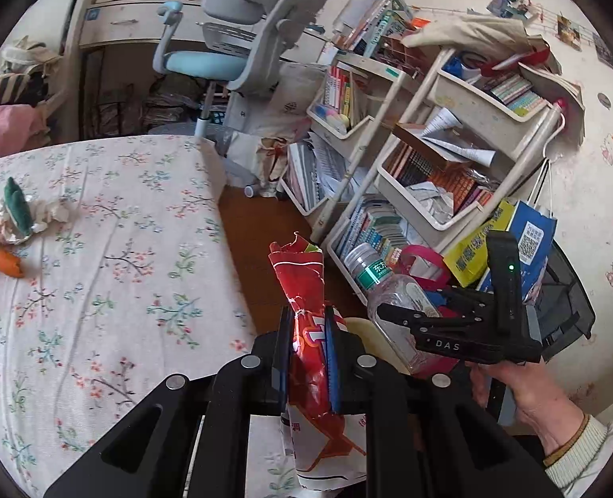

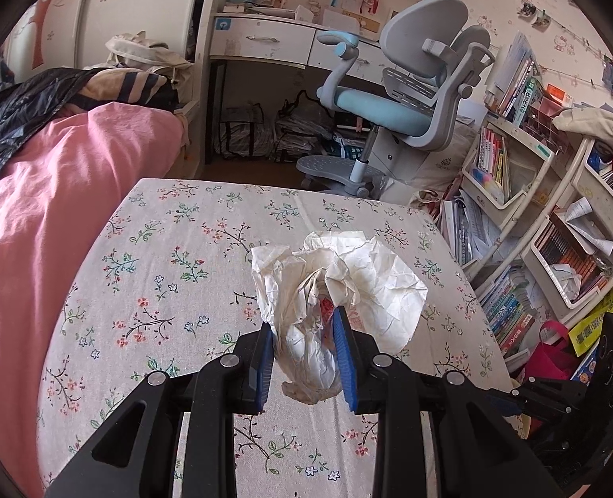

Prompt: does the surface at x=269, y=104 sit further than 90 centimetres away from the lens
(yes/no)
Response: yes

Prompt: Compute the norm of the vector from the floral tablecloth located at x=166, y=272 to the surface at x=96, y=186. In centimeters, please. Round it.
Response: around 20 centimetres

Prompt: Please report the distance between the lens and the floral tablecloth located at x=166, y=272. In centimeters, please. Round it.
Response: around 22 centimetres

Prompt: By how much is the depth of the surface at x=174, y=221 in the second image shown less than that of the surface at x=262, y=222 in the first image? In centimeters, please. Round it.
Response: 69 centimetres

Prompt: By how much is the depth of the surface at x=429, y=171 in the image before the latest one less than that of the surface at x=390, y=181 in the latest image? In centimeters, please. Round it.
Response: 36 centimetres

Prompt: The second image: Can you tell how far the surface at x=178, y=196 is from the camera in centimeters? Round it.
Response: around 29 centimetres

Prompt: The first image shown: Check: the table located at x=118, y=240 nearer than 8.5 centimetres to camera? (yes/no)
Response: no

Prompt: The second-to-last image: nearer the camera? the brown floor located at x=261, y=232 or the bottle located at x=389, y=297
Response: the bottle

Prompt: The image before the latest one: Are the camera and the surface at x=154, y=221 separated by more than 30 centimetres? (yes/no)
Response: no

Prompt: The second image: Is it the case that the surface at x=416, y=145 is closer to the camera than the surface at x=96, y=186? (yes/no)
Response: no

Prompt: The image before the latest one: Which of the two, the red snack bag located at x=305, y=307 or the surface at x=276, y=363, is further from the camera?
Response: the red snack bag located at x=305, y=307

